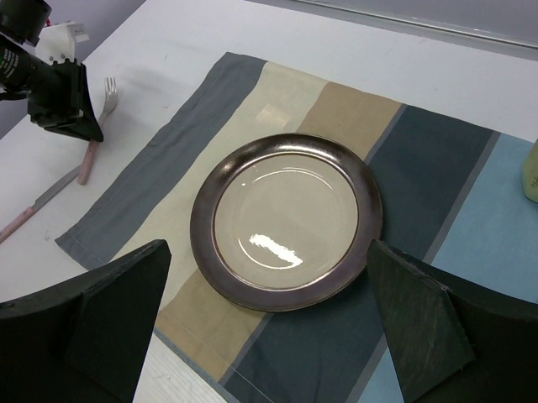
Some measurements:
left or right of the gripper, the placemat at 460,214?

Right.

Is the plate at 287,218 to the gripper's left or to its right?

Right.

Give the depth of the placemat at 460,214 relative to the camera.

Roughly 14.0 in.

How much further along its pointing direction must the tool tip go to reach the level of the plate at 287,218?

Roughly 6.3 in.

